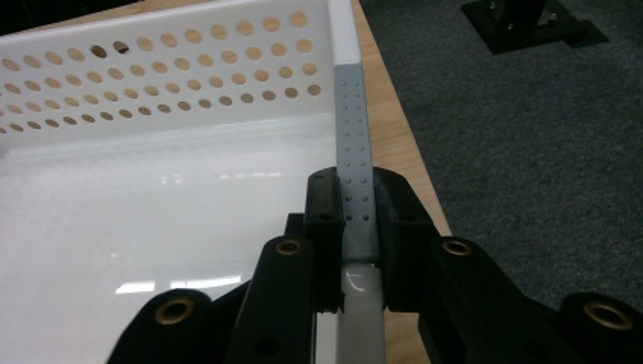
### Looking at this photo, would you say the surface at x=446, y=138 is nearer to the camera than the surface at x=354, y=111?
No.

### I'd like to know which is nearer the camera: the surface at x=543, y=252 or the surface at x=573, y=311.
The surface at x=573, y=311.

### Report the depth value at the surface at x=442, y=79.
117.2cm.

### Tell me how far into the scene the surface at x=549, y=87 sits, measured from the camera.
108.1cm.

